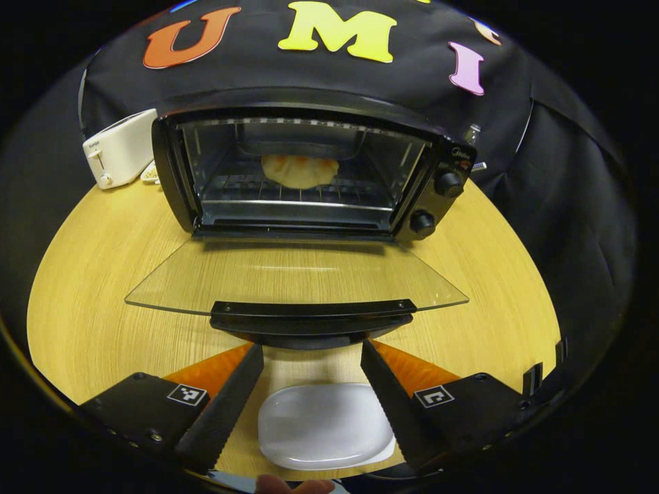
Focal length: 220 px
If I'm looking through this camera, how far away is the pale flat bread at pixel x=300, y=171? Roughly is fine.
Approx. 9 in.

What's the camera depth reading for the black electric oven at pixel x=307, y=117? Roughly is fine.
Approx. 6 in.

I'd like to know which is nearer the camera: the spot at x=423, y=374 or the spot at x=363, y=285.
The spot at x=423, y=374.

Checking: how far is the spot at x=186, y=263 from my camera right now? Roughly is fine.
Approx. 9 in.

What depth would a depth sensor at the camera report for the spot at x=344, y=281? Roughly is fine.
Approx. 10 in.

